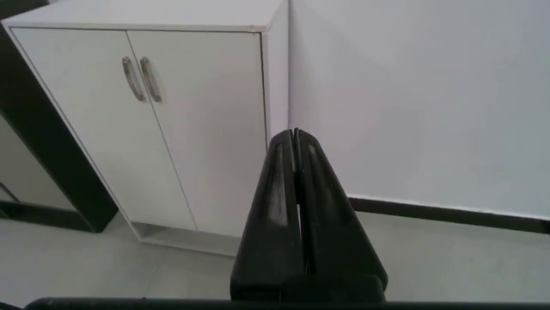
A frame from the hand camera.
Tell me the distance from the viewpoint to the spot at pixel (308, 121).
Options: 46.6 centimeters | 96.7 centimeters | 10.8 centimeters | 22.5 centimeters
96.7 centimeters

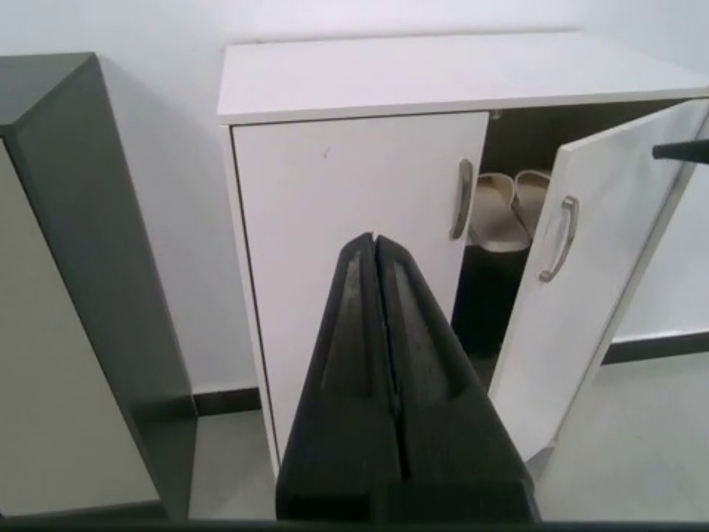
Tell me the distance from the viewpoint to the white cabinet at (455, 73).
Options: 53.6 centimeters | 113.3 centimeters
53.6 centimeters

